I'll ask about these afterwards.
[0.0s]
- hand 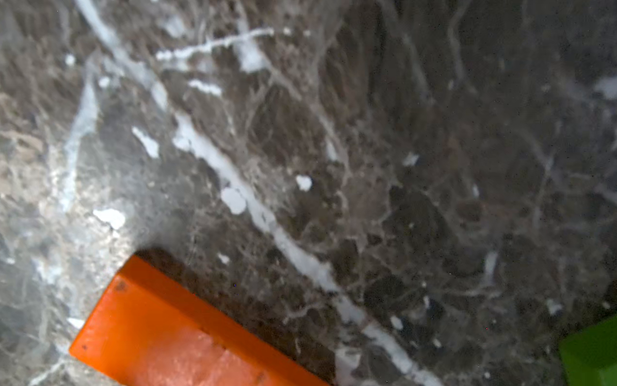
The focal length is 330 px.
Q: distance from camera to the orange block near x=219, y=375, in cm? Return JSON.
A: {"result_cm": 8.8}
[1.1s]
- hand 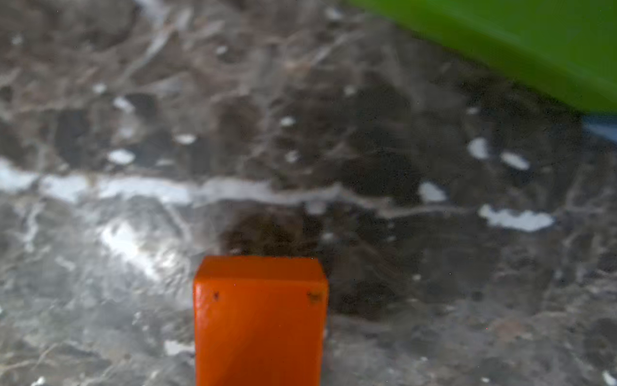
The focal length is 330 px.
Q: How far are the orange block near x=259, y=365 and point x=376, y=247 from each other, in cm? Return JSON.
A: {"result_cm": 4.0}
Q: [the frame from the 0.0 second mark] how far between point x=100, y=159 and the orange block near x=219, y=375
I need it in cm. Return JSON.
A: {"result_cm": 6.7}
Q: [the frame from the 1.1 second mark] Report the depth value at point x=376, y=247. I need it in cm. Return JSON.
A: {"result_cm": 8.7}
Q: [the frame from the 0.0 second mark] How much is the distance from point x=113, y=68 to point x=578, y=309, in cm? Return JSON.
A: {"result_cm": 16.1}
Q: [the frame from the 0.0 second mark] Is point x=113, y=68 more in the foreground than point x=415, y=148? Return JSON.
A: {"result": true}
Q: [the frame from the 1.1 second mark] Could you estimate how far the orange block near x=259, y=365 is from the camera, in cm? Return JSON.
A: {"result_cm": 6.8}
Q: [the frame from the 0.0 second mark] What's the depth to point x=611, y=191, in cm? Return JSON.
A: {"result_cm": 11.7}
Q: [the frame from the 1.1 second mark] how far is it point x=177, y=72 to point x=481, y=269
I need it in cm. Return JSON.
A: {"result_cm": 8.8}
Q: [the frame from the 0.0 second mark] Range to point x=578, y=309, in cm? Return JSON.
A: {"result_cm": 12.3}
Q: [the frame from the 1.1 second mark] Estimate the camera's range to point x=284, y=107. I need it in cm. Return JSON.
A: {"result_cm": 7.7}
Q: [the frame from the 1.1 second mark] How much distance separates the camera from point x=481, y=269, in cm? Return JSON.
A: {"result_cm": 9.3}
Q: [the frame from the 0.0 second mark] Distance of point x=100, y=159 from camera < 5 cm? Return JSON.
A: {"result": false}
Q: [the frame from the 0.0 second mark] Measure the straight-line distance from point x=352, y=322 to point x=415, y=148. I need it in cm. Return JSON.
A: {"result_cm": 5.4}
